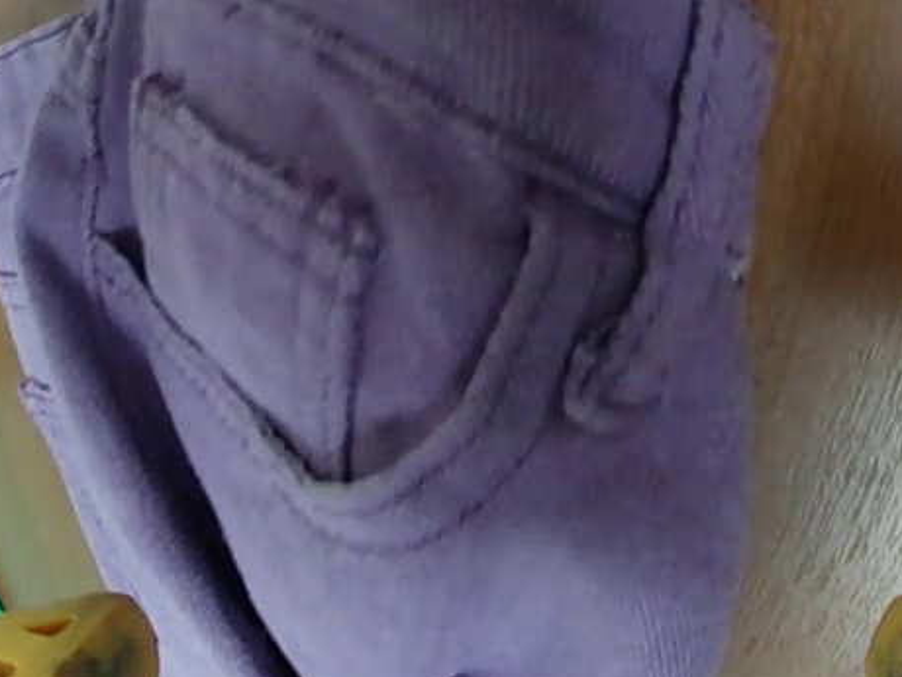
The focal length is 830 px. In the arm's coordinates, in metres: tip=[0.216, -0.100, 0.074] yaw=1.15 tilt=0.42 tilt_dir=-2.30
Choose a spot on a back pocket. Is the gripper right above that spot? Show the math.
Back pocket: at (355, 242)
Spot straight below the gripper: (600, 560)
Gap right in the image ≈ -0.031 m
Gap up in the image ≈ 0.042 m
Image right, in the arm's axes = (cos(yaw), sin(yaw)) = (cos(1.15), sin(1.15)) = (0.408, 0.913)
Image up, in the arm's axes = (-sin(yaw), cos(yaw)) = (-0.913, 0.408)
Move = gap right × image right + gap up × image up = -0.031 × (0.408, 0.913) + 0.042 × (-0.913, 0.408) = (-0.051, -0.011) m
New position = tip + move = (0.216, -0.100) + (-0.051, -0.011) = (0.165, -0.111) m
Distance to move = √((-0.051)² + (-0.011)²) = 0.052 m
Lined up (within 0.02 m)? 0.052 ≥ 0.02, so no
